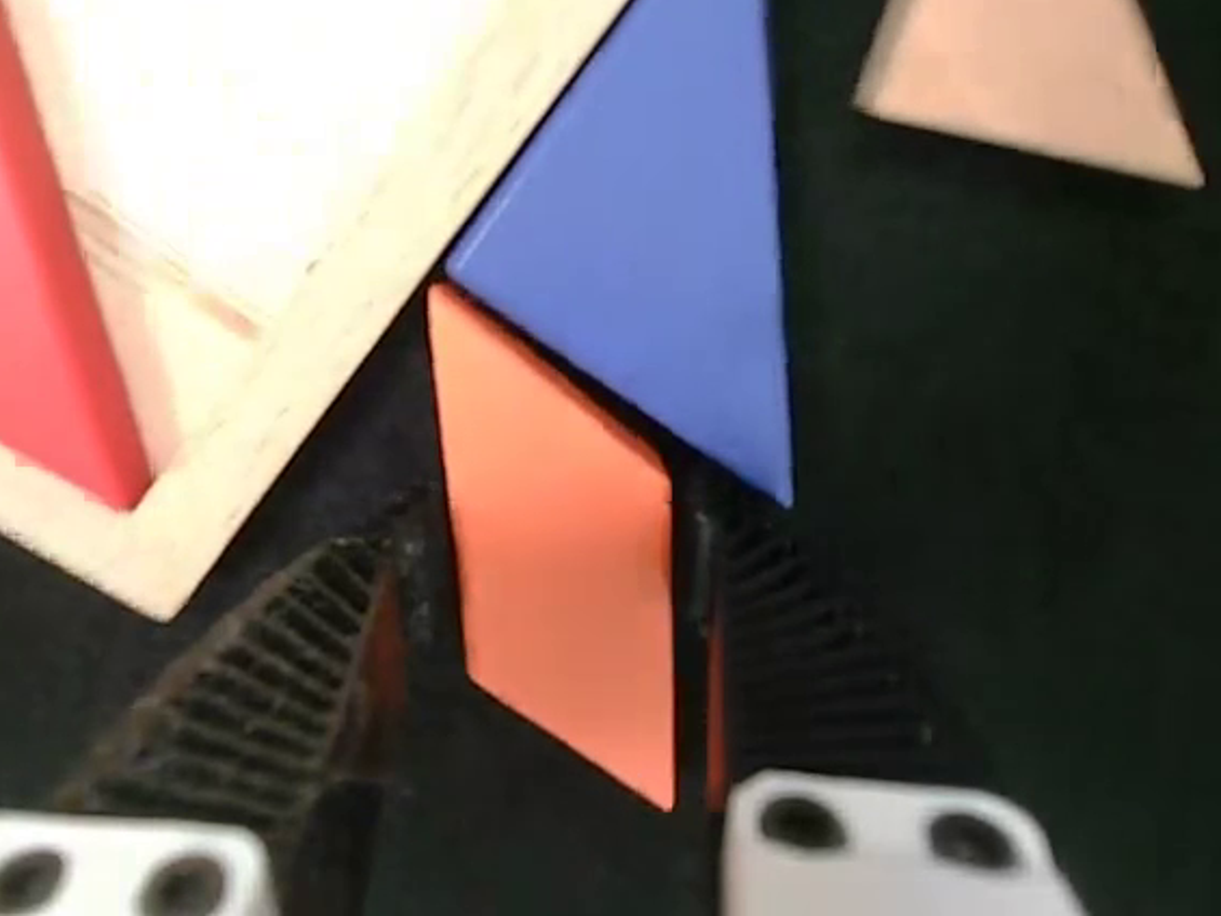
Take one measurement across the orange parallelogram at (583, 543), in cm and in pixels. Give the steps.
Actual size ≈ 2.6 cm
Edge pixels: (456, 558), (670, 534)
Size in pixels = √((670 − 456)² + (558 − 534)²) = 215 px
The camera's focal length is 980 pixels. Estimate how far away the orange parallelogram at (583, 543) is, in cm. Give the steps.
Distance from the camera = focal length × actual size ÷ size in pixels = 980 × 2.6 ÷ 215 = 11.9 cm
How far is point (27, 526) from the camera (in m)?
0.114
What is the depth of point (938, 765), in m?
0.082
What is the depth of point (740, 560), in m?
0.108
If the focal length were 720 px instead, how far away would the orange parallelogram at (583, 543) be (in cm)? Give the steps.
Distance from the camera = focal length × actual size ÷ size in pixels = 720 × 2.6 ÷ 215 = 8.7 cm
